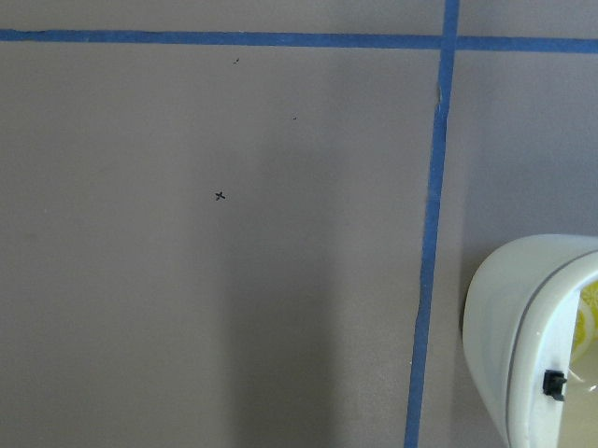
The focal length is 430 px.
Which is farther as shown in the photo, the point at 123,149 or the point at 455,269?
the point at 123,149

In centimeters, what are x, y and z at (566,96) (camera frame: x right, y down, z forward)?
(19.2, -9.1, 31.0)

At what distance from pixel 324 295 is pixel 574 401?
198mm

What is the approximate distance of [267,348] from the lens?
0.350m

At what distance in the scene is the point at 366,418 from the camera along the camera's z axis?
0.343 metres

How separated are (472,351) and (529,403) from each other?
0.098 m

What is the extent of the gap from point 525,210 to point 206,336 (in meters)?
0.267

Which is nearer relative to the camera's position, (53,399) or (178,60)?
(178,60)

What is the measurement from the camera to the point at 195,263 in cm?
35.4

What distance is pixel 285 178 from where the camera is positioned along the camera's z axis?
340mm

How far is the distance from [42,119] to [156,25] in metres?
0.126

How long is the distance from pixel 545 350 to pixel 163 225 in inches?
11.04

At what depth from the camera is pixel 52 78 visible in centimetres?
36.1

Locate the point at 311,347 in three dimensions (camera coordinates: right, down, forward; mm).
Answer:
(9, 100, 345)

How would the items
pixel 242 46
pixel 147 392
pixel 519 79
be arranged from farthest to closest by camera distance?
pixel 147 392, pixel 242 46, pixel 519 79

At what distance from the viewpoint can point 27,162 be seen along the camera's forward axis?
36.8cm

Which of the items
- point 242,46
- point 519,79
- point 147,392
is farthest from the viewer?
point 147,392

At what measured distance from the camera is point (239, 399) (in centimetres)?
35.6

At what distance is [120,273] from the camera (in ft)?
1.192

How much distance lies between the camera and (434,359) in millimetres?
333

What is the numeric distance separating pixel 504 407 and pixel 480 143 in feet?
0.621

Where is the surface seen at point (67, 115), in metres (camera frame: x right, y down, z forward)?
(-0.195, -0.090, 0.361)

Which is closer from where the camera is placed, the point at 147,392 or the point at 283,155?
the point at 283,155
